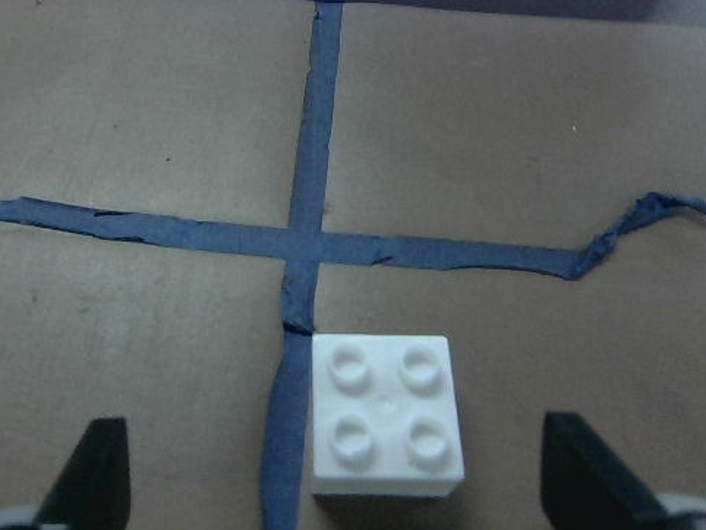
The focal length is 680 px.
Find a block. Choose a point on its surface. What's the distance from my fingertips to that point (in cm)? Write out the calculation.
Where the fingertips would meet: pixel (331, 432), depth ≈ 16.0 cm
Block: pixel (387, 432), depth ≈ 14.8 cm
Forward = object depth − fingertip depth = 14.8 − 16.0 = -1.2 cm
Right of the fingertips ≈ 1.1 cm
Down from the fingertips ≈ -0.4 cm
Straight-line distance = √(forward² + right² + down²) = √((-1.2)² + 1.1² + (-0.4)²) = 1.7 cm
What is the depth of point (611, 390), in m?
0.173
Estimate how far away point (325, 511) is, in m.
0.159
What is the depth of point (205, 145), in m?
0.221
